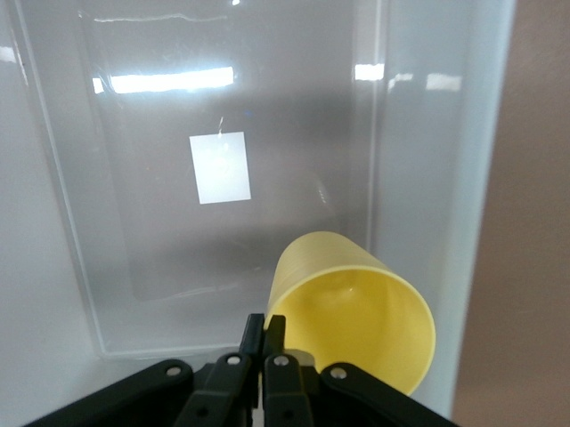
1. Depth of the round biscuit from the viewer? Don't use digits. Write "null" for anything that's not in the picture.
null
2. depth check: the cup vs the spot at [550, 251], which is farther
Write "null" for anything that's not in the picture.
the spot at [550, 251]
